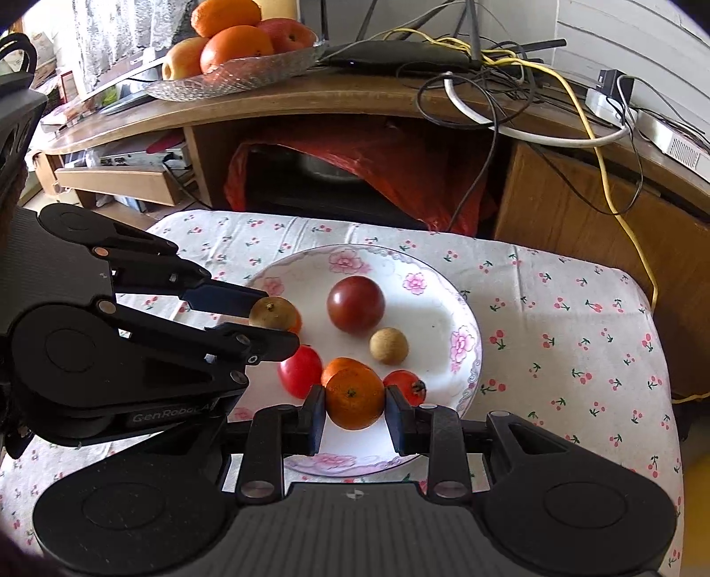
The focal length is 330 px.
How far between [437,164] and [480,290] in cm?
22.8

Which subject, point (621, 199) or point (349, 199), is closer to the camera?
point (621, 199)

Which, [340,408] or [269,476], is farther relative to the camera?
[340,408]

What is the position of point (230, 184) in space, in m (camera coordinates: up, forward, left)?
(0.185, 0.427, 0.181)

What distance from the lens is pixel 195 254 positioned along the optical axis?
32.2 centimetres

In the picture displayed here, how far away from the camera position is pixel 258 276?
0.252 meters

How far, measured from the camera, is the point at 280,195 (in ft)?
1.451

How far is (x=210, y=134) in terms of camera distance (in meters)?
0.383

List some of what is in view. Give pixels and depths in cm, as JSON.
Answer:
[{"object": "small tan longan", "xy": [388, 346], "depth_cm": 21.4}, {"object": "mandarin", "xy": [355, 397], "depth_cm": 13.8}, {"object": "red bag", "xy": [400, 156], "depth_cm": 37.1}, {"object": "dark red plum", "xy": [355, 304], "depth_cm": 22.3}, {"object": "flowered white plate", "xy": [466, 311], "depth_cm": 22.1}, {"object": "brown kiwi-like fruit", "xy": [271, 313], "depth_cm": 17.6}]

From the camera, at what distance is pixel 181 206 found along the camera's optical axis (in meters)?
0.413

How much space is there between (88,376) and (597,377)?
0.985 ft

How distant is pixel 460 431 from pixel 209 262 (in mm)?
302

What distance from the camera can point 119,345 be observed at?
0.083 metres

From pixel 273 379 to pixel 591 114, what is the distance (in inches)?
18.28

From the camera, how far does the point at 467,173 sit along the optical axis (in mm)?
422

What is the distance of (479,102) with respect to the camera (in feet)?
0.746

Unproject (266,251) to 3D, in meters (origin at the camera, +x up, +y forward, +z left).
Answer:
(0.061, 0.315, 0.089)

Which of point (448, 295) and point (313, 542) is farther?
point (448, 295)
